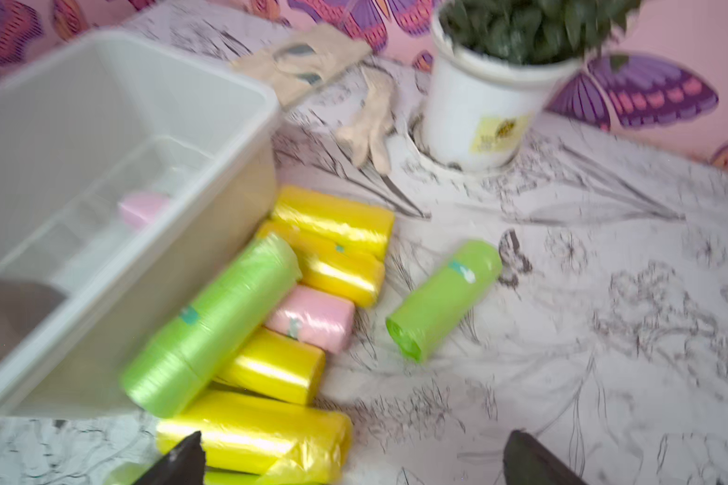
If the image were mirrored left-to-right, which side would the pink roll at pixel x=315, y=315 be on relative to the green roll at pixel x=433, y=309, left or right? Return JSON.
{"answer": "right"}

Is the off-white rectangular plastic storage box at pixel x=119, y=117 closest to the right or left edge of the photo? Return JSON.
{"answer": "left"}

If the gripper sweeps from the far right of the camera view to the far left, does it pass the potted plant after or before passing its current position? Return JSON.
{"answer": "before"}

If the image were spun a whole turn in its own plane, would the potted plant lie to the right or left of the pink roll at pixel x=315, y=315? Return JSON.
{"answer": "right"}

